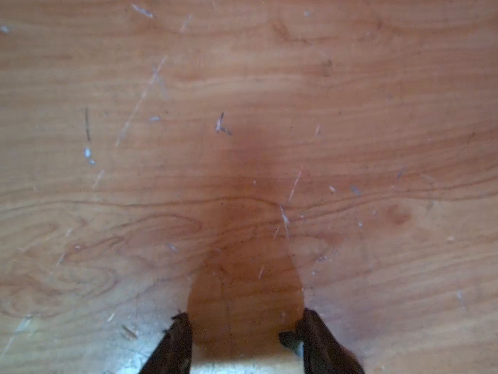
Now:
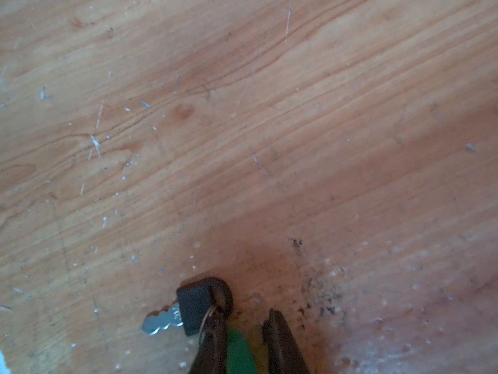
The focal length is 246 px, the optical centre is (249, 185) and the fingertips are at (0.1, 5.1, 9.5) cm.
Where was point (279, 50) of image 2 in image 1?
out of view
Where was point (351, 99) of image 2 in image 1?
out of view
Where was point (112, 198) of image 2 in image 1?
[296, 293]
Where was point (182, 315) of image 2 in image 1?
out of view
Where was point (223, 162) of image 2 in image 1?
[427, 289]
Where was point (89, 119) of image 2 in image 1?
[281, 184]
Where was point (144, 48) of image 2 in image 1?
[369, 112]
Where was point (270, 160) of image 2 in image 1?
[474, 301]
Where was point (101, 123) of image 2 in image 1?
[295, 196]
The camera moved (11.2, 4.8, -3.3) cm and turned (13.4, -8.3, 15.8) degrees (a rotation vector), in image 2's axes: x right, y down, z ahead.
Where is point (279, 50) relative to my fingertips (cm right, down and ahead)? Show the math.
In image 1: out of view, so can't triangulate
Depth by eye ≈ 12.1 cm
Right of the camera ≈ 1.5 cm
Down from the camera ≈ -6.2 cm
From the fingertips = (right, down, depth) − fingertips = (1.5, -6.2, 12.1) − (0.1, 5.1, 9.5) = (1.4, -11.3, 2.6) cm
Between the fingers? no
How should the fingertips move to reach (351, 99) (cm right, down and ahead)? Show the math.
In image 1: out of view, so can't triangulate
Depth by eye ≈ 11.3 cm
Right of the camera ≈ 4.7 cm
Down from the camera ≈ -3.7 cm
From the fingertips = (right, down, depth) − fingertips = (4.7, -3.7, 11.3) − (0.1, 5.1, 9.5) = (4.6, -8.8, 1.8) cm
Between the fingers? no
